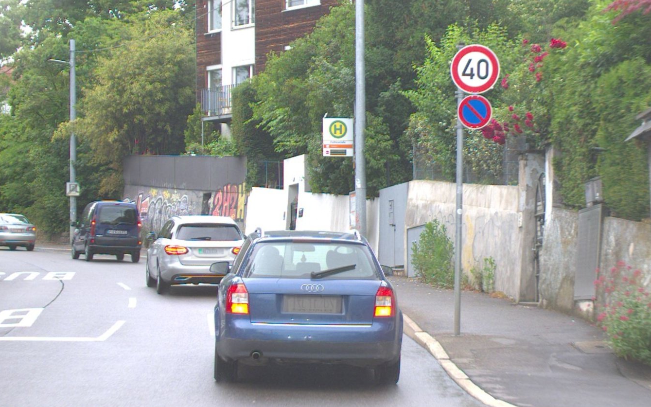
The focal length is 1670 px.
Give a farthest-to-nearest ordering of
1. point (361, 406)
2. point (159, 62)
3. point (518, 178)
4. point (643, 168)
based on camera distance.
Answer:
point (159, 62) > point (518, 178) > point (643, 168) > point (361, 406)

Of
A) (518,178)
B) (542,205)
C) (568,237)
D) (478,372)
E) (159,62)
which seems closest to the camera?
(478,372)

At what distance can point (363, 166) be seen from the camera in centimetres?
4183

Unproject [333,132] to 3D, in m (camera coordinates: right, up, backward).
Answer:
(0.20, 1.84, -43.31)

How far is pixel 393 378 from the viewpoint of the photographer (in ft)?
49.4

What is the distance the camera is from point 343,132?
39832 mm

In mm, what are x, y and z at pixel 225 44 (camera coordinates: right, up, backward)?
(-4020, 6310, -66770)

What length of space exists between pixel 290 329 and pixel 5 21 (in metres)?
35.8

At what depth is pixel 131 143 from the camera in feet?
222

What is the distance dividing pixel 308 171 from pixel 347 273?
111 ft

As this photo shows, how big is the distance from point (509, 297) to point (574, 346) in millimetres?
8307

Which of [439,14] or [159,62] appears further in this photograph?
[159,62]

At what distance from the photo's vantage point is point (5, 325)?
900 inches

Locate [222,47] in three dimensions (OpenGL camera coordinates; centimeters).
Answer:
(-412, 622, -6705)

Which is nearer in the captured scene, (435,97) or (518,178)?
(518,178)

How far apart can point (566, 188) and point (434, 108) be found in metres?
8.37

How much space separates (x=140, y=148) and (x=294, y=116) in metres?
20.4

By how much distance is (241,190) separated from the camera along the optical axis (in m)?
55.6

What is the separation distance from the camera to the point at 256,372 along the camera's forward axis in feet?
49.7

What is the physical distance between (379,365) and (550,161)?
1293 cm

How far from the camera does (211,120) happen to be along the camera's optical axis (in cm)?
6625

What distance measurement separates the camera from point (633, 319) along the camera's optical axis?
18.3 meters
